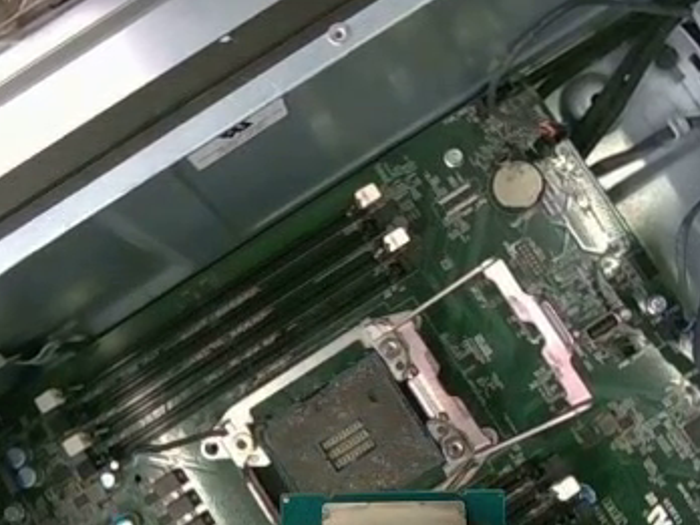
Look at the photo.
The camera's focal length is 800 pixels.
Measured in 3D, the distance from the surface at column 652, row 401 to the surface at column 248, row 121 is 7.9 inches.
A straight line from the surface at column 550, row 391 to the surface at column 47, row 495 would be 8.1 inches long.
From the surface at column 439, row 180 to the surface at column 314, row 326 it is 3.1 inches.
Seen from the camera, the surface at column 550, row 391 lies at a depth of 12.5 inches.
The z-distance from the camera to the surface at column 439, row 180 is 13.0 inches.
